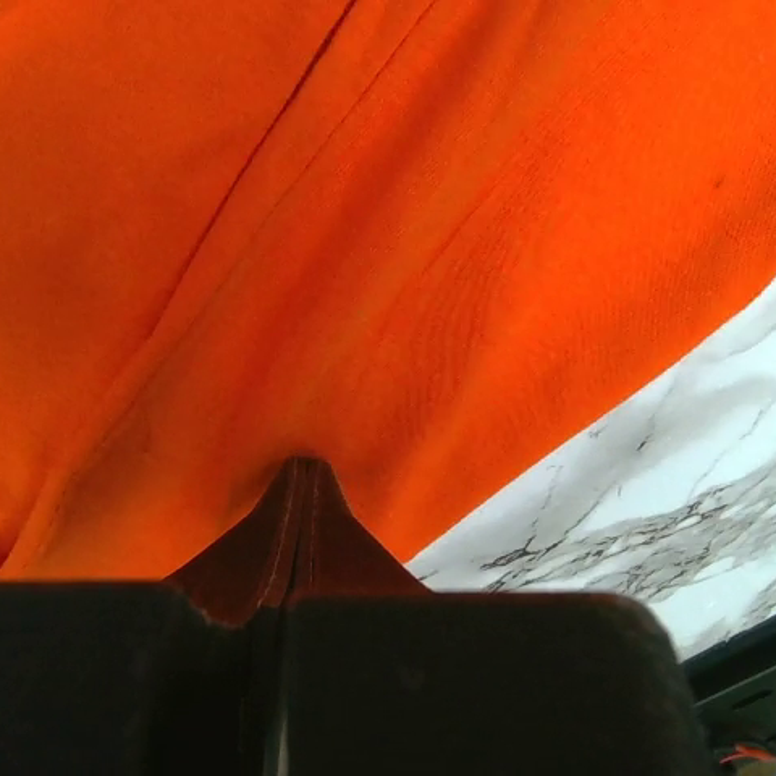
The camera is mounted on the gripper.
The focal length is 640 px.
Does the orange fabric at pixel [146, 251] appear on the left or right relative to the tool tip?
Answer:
Left
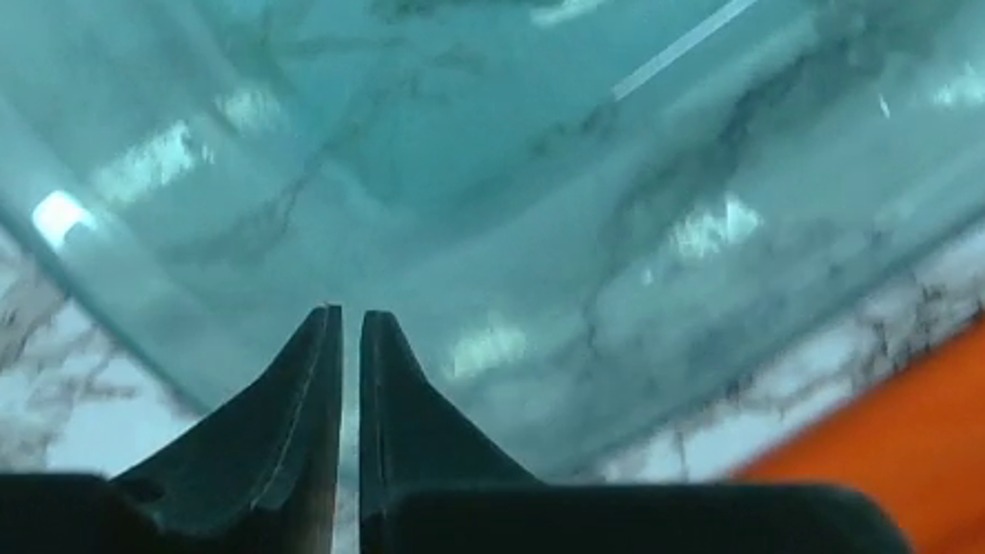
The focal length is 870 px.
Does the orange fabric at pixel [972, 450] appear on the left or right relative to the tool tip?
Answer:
Right
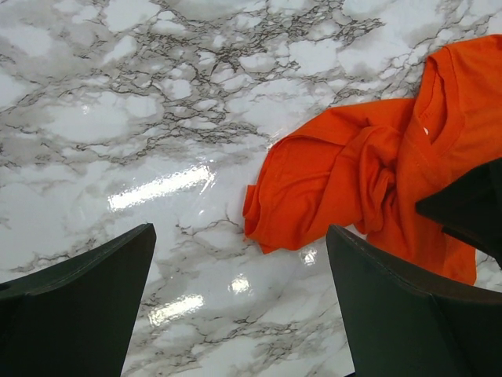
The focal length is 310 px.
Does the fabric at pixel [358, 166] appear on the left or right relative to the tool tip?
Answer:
Right
